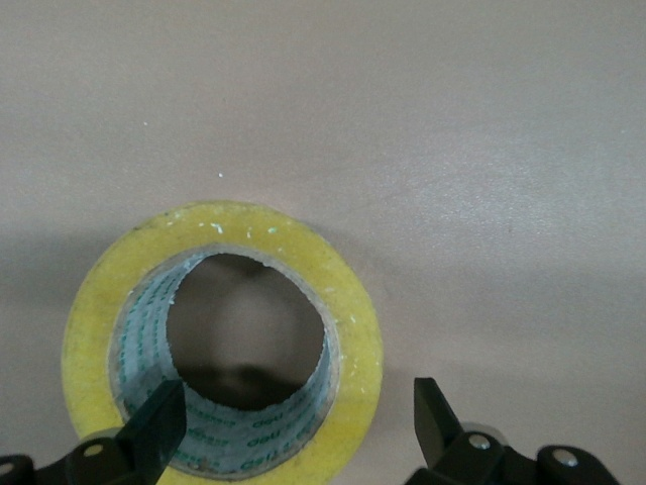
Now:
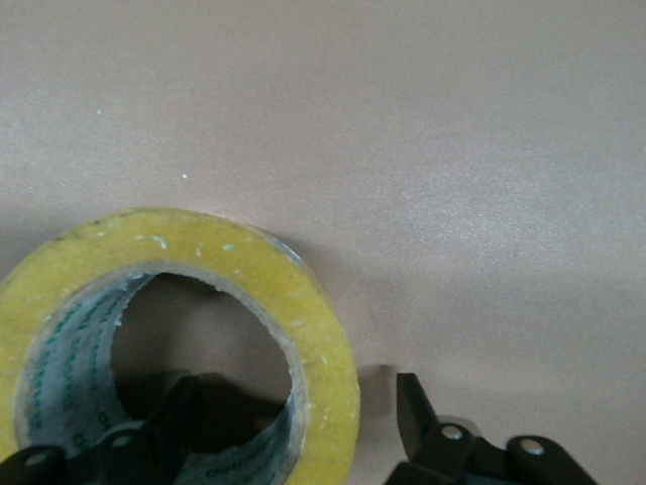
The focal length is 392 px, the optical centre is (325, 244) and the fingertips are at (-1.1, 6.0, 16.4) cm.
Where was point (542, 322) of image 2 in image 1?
[536, 288]
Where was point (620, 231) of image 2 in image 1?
[602, 206]
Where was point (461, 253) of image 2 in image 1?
[462, 230]
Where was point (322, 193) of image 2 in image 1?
[339, 184]
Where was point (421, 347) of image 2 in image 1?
[430, 314]
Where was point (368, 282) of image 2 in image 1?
[382, 259]
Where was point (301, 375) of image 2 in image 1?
[334, 332]
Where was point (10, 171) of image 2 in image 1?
[74, 178]
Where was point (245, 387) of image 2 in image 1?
[277, 363]
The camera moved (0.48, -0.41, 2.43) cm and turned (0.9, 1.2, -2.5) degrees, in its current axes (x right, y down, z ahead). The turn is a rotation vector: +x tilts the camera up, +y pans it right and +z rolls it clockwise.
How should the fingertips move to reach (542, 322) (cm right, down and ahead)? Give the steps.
Same point in image 1: (536, 288)
Lens distortion: small
With the camera's turn undone = (536, 288) rotated by (-0.9, -1.2, 2.5) degrees = (524, 303)
Shift in y = 303 - 322 = -19 px
Pixels from centre = 303 - 244 = 59 px
Depth = (focal length * move down - pixels from centre * move ahead) / shift = (392 * (-0.41) - 59 * 2.43) / (-19) = (-160.72 - 143.37) / (-19) = -304.09 / (-19) = 16.0 cm
Right of the camera = (x - centre x) * depth / focal length = (542 - 325) * 16.0 / 392 = 8.9 cm
Down from the camera = (y - centre y) * depth / focal length = (322 - 244) * 16.0 / 392 = 3.2 cm
From the fingertips = (right, down, depth) - fingertips = (8.9, 3.2, 16.0) - (-1.1, 6.0, 16.4) = (10.0, -2.8, -0.4) cm
Would the fingertips close on that exact spot? no
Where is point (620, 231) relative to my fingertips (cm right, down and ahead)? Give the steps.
Same point in image 1: (602, 206)
Lens distortion: small
With the camera's turn undone = (602, 206) rotated by (-0.9, -1.2, 2.5) degrees = (591, 224)
Shift in x = 591 - 620 = -29 px
Pixels from centre = 591 - 325 = 266 px
Depth = (focal length * move right - pixels from centre * move ahead) / shift = (392 * 0.48 - 266 * 2.43) / (-29) = (188.16 - 646.38) / (-29) = -458.22 / (-29) = 15.8 cm
Right of the camera = (x - centre x) * depth / focal length = (620 - 325) * 15.8 / 392 = 11.9 cm
Down from the camera = (y - centre y) * depth / focal length = (231 - 244) * 15.8 / 392 = -0.5 cm
From the fingertips = (right, down, depth) - fingertips = (11.9, -0.5, 15.8) - (-1.1, 6.0, 16.4) = (13.0, -6.5, -0.6) cm
Would the fingertips close on that exact spot? no
